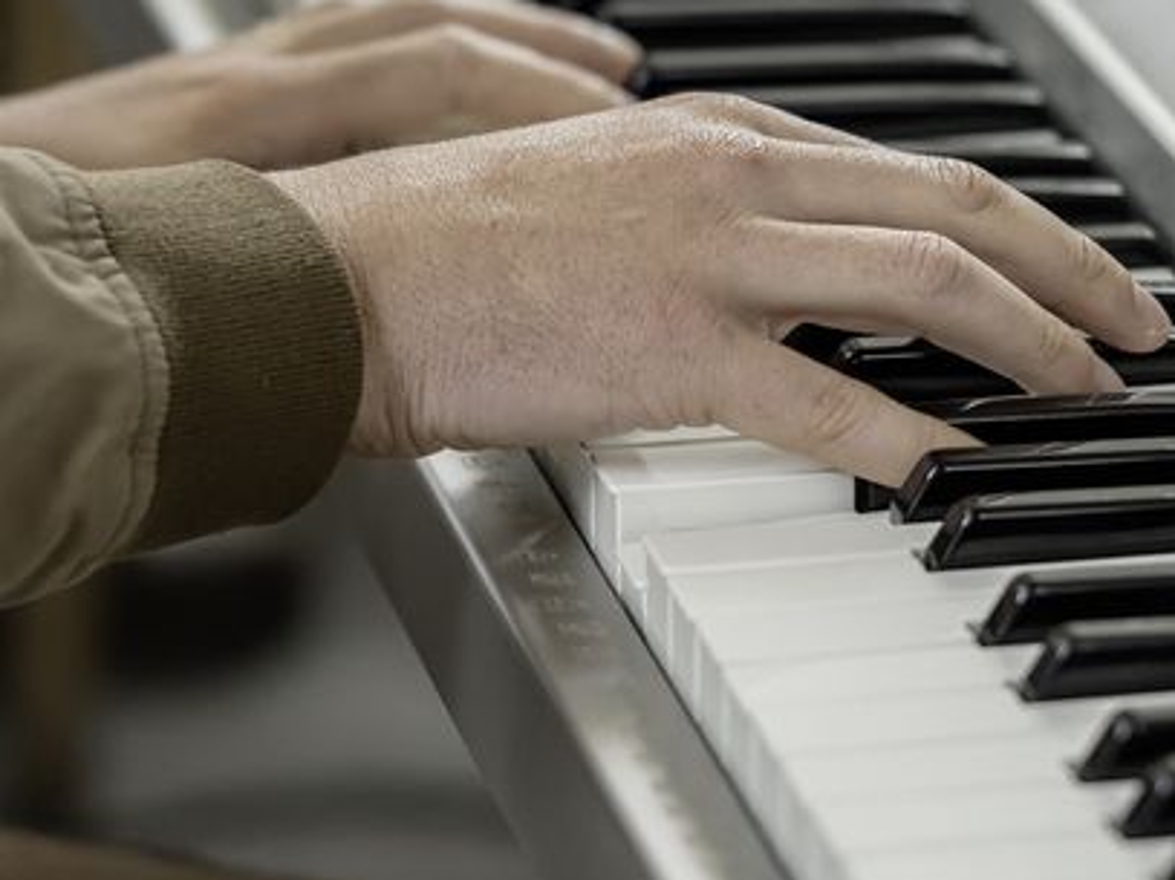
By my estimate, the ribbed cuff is 0.984 m from the camera.
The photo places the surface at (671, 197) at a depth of 1.009 m.
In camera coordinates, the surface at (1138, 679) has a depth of 0.935 m.
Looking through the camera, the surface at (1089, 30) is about 1.159 m away.
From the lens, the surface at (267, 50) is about 1.162 m away.
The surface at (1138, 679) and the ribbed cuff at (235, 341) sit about 0.193 m from each other.
